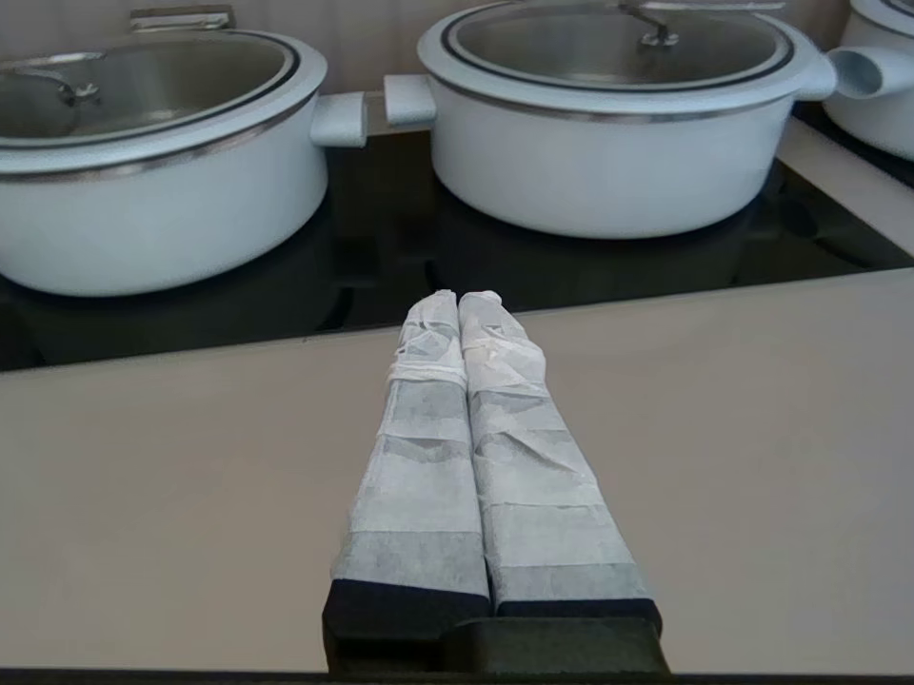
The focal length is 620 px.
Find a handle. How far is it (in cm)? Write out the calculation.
Location: (410, 107)
Edge pixels: (385, 101), (432, 98)
Span in pixels = √((432 − 385)² + (101 − 98)²) = 47 px
Actual span ≈ 4.3 cm
Distance from the camera = focal length × actual span / span in pixels = 620 × 4.3 / 47 = 56.7 cm
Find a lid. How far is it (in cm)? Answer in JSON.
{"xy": [576, 44], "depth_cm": 69.3}
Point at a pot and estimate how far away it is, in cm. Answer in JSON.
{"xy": [123, 158], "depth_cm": 41.9}
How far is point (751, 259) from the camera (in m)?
0.50
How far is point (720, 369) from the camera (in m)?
0.41
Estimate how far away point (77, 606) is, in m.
0.30
